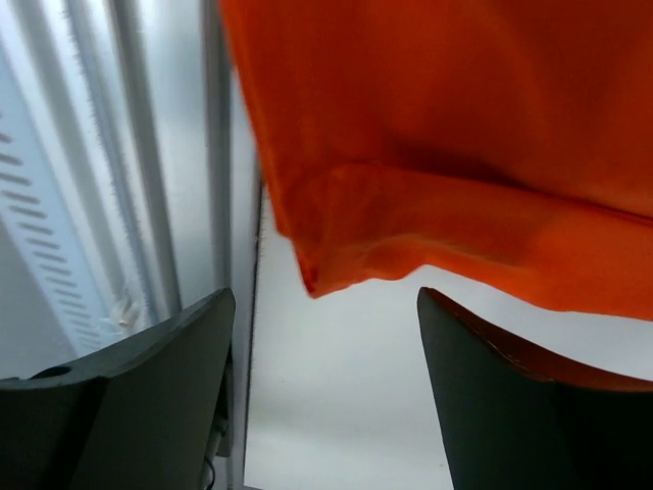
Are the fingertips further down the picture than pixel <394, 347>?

No

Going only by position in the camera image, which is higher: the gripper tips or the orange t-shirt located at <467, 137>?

The orange t-shirt located at <467, 137>

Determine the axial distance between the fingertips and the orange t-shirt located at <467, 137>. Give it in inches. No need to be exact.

1 in

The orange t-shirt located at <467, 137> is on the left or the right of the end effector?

Right

